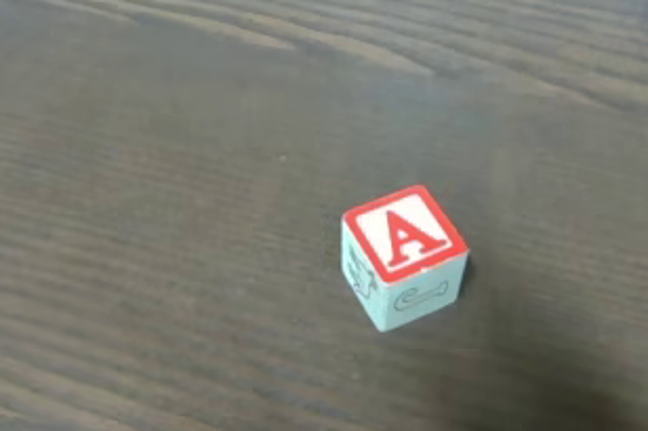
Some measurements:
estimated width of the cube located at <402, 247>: 3.7 cm
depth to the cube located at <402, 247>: 20.6 cm
